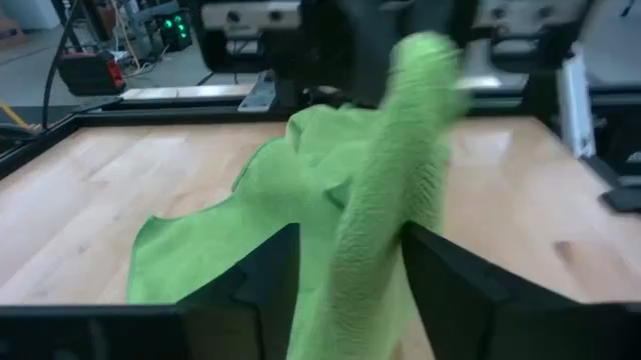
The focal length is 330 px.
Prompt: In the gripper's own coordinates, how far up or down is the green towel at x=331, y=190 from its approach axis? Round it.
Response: 6 centimeters down

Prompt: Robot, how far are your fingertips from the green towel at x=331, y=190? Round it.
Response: around 21 centimeters

